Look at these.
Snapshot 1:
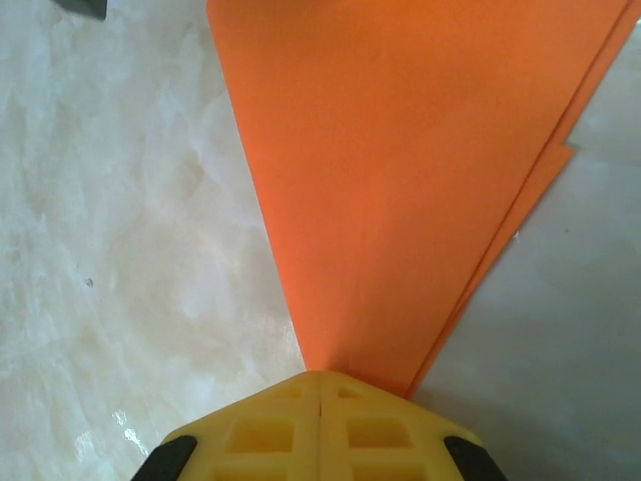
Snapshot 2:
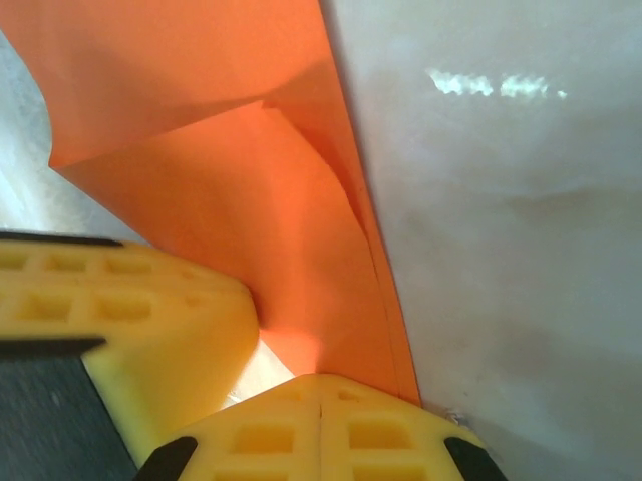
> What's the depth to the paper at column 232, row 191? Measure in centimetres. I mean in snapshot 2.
8.3 cm
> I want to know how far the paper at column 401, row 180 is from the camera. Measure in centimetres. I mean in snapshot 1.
8.1 cm
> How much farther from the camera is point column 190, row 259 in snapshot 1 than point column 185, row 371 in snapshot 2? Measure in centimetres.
4.2 cm
